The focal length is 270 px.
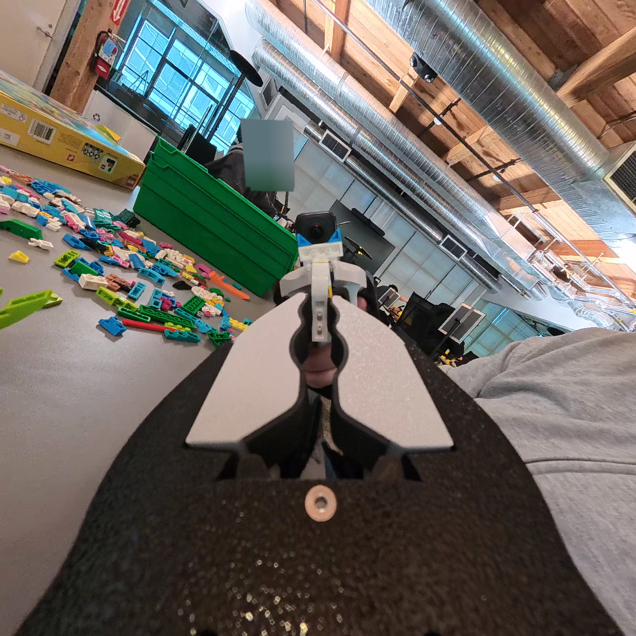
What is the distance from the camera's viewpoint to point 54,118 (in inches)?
15.32

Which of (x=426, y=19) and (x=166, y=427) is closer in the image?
(x=166, y=427)

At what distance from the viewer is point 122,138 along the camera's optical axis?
342.0 centimetres

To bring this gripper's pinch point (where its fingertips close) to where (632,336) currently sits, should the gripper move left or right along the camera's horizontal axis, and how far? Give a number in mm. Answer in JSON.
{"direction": "right", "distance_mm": 316}

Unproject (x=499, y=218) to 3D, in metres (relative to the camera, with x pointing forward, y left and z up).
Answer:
(4.330, -2.938, 1.621)

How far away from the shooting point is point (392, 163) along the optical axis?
15.027 feet

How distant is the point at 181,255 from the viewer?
1.373 feet

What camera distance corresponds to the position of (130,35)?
13.494 feet

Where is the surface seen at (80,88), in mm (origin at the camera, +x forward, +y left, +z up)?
(2518, 2243, 2162)

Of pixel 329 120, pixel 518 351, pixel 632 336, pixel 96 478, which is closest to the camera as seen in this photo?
pixel 96 478

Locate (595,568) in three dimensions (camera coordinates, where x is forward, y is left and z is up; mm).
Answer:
(138, -144, -130)

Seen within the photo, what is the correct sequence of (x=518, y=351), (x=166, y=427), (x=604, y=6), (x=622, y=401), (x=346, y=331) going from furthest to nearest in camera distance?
1. (x=604, y=6)
2. (x=518, y=351)
3. (x=622, y=401)
4. (x=346, y=331)
5. (x=166, y=427)

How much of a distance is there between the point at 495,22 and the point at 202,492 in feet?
12.72

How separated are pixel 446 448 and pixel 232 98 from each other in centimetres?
430.5

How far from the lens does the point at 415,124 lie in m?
4.24

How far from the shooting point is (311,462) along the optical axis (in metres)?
0.22

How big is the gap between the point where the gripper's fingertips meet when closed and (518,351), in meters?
0.33

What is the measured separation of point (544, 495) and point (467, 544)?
0.654ft

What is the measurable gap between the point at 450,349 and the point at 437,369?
263.5 centimetres

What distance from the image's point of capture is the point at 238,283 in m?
0.50

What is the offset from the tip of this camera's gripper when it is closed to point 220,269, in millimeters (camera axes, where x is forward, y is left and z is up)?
(354, 183, 81)

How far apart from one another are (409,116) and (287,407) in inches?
211.92

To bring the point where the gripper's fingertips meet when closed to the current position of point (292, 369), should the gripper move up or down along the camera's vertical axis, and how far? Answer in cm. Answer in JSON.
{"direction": "down", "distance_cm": 2.5}

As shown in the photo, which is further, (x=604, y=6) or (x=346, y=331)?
(x=604, y=6)

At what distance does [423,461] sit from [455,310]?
2497mm

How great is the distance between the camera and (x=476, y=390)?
33.8 centimetres

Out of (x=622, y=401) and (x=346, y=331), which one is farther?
(x=622, y=401)
